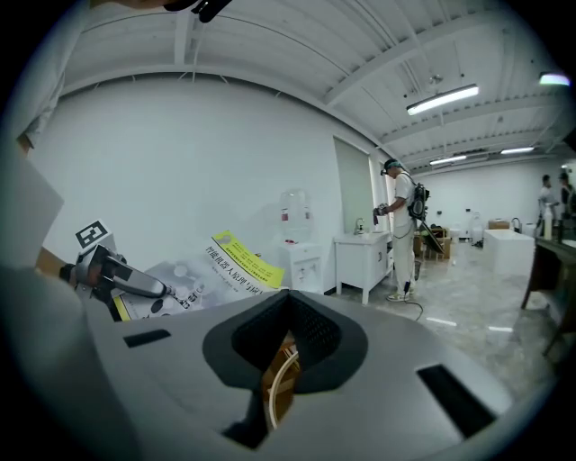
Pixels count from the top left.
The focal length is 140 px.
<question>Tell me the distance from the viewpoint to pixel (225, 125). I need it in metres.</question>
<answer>1.044 m</answer>
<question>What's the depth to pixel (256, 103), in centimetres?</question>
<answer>122.0 cm</answer>
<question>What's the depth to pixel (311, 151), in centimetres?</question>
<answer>161.7 cm</answer>
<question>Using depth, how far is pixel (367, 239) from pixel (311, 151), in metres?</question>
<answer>1.270 m</answer>
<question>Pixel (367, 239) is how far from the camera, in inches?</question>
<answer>53.7 in</answer>
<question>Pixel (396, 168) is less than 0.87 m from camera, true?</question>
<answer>No</answer>
